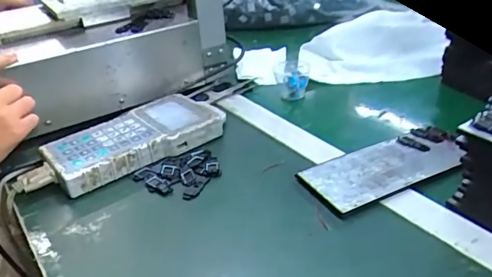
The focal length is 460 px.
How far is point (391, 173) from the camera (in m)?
0.508
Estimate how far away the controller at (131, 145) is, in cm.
58.2
